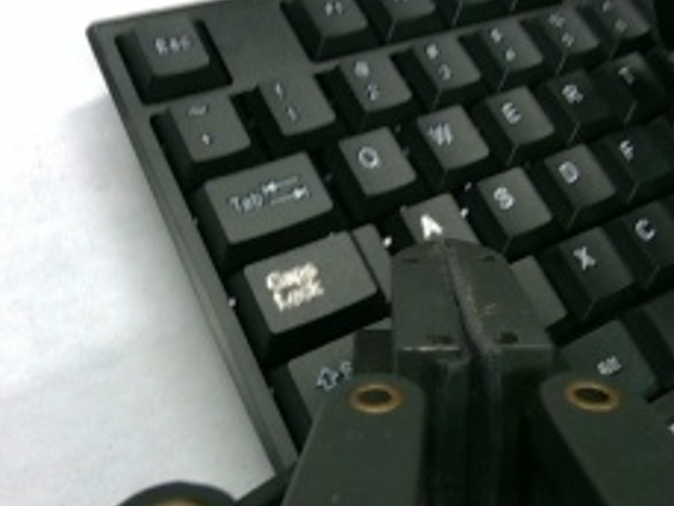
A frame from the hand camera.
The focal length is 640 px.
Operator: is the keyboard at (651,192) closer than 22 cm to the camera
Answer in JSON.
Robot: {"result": true}
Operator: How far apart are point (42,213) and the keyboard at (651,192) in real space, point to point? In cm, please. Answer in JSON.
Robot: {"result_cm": 13.6}
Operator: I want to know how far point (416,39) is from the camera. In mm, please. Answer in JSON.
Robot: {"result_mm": 153}
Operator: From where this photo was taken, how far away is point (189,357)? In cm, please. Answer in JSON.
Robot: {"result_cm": 13.0}
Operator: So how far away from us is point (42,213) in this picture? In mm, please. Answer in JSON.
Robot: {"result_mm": 140}
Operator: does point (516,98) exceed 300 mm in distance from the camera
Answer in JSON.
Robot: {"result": false}
